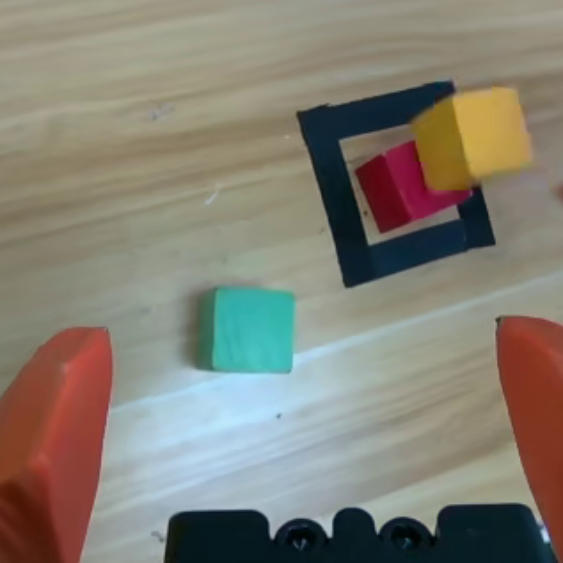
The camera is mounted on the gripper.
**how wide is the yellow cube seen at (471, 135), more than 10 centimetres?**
no

